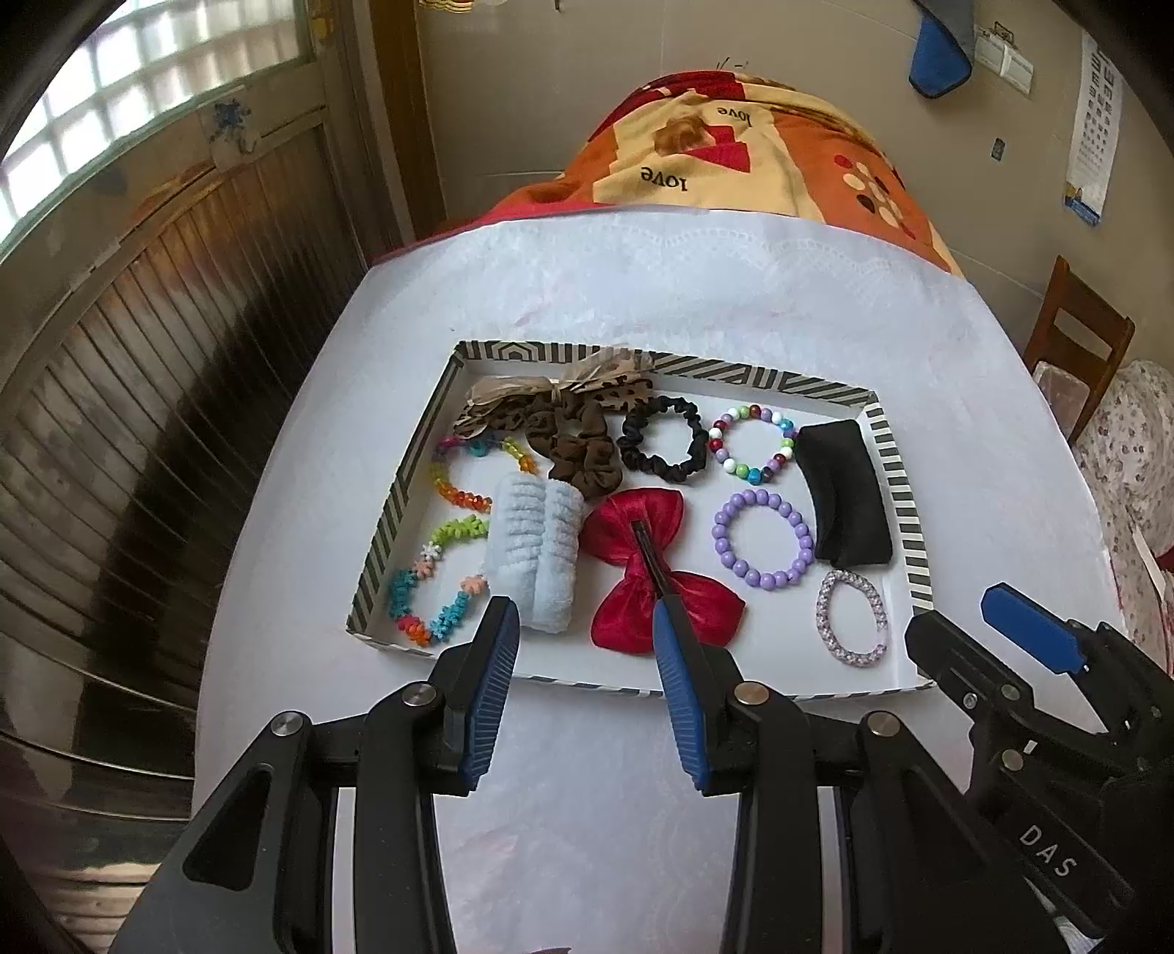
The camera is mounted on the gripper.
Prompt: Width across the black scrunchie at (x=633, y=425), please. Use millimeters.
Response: Approximately 60 mm.

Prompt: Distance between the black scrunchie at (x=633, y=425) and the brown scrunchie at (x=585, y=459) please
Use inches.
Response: Approximately 1.8 in.

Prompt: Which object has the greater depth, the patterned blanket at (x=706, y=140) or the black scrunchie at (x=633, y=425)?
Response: The patterned blanket.

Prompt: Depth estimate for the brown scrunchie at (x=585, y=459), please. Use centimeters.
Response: Approximately 28.1 cm.

